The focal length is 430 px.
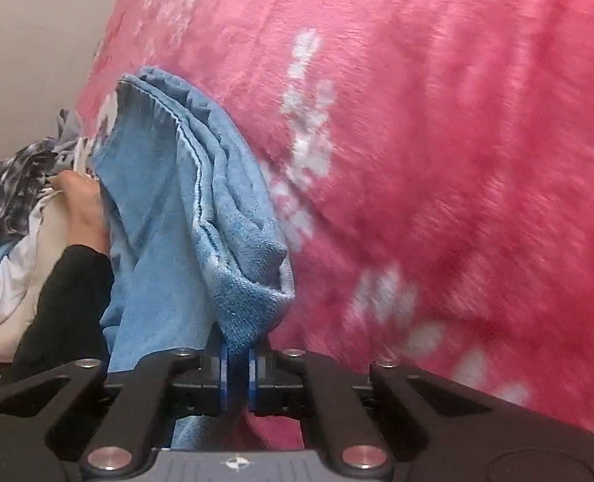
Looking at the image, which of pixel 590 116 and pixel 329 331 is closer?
pixel 590 116

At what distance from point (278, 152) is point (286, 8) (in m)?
0.114

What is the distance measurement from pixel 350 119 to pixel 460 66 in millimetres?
68

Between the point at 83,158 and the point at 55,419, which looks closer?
the point at 55,419

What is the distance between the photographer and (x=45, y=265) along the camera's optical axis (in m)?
0.645

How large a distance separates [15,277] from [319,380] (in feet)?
2.524

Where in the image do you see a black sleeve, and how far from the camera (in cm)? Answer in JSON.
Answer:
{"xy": [69, 306], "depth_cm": 47.0}

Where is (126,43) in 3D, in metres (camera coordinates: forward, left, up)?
(0.734, 0.320, 0.385)

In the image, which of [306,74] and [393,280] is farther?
[306,74]

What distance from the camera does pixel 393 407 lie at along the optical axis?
7.7 centimetres

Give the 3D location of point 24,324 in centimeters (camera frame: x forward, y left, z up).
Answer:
(60.9, 44.5, -14.4)

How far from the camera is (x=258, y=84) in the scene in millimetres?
292

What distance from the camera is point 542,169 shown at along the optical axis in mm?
133

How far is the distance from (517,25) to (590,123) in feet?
0.177

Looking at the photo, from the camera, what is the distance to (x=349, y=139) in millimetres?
216

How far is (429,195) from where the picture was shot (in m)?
0.173

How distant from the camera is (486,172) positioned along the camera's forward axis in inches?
5.97

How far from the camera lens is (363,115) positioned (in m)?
0.209
